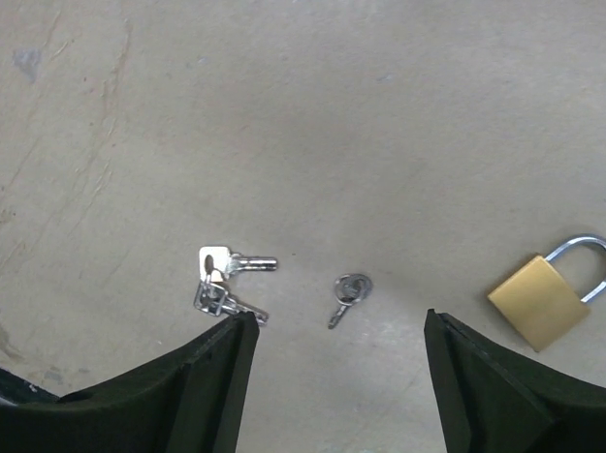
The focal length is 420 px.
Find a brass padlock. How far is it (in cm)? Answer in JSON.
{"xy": [539, 304], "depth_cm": 19.1}
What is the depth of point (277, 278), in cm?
22.0
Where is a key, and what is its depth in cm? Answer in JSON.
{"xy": [354, 285], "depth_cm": 21.4}
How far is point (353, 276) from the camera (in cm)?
21.3
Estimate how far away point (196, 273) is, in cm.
22.6
